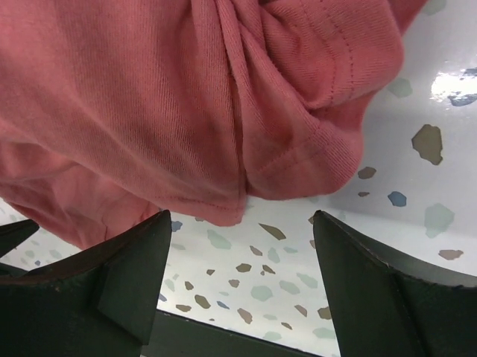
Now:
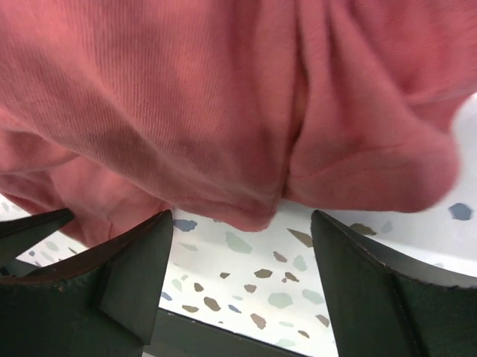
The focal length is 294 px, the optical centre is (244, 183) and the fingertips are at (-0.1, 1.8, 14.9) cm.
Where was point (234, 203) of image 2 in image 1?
[206, 200]
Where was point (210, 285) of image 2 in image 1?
[199, 283]
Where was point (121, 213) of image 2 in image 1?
[113, 216]
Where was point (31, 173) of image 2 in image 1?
[34, 183]
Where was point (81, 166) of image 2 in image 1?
[76, 175]
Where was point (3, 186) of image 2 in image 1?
[10, 196]
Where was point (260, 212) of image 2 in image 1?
[229, 207]
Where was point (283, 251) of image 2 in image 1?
[258, 245]
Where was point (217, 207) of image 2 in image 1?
[193, 205]
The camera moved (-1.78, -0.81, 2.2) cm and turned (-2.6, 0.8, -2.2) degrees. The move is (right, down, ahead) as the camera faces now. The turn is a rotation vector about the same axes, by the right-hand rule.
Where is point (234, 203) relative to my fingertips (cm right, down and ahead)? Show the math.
Match in image 1: (206, 200)
Lens distortion: small
Corrected for the turn = (206, 200) rotated by (2.6, -0.8, 2.2) degrees = (202, 185)
Shift in x = 202 − 234 = -32 px
Pixels from centre = 202 − 244 = -42 px
Depth = (focal length × move right − pixels from centre × move ahead) ÷ shift = (294 × (-1.78) − (-42) × 2.2) ÷ (-32) = (-523.32 − (-92.4)) ÷ (-32) = -430.92 ÷ (-32) = 13.5 cm
Right of the camera = (x − centre x) × depth ÷ focal length = (234 − 244) × 13.5 ÷ 294 = -0.5 cm
Down from the camera = (y − centre y) × depth ÷ focal length = (203 − 183) × 13.5 ÷ 294 = 0.9 cm
Offset = (right, down, depth) − fingertips = (-0.5, 0.9, 13.5) − (-0.1, 1.8, 14.9) = (-0.4, -0.9, -1.4) cm
Between the fingers? maybe
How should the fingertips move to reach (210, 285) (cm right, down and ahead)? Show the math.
Match in image 1: (199, 283)
Lens distortion: small
Corrected for the turn = (199, 283) rotated by (2.6, -0.8, 2.2) degrees = (192, 267)
Shift in x = 192 − 210 = -18 px
Pixels from centre = 192 − 244 = -52 px
Depth = (focal length × move right − pixels from centre × move ahead) ÷ shift = (294 × (-1.78) − (-52) × 2.2) ÷ (-18) = (-523.32 − (-114.4)) ÷ (-18) = -408.92 ÷ (-18) = 22.7 cm
Right of the camera = (x − centre x) × depth ÷ focal length = (210 − 244) × 22.7 ÷ 294 = -2.6 cm
Down from the camera = (y − centre y) × depth ÷ focal length = (285 − 183) × 22.7 ÷ 294 = 7.9 cm
Offset = (right, down, depth) − fingertips = (-2.6, 7.9, 22.7) − (-0.1, 1.8, 14.9) = (-2.5, 6.1, 7.8) cm
Between the fingers? no
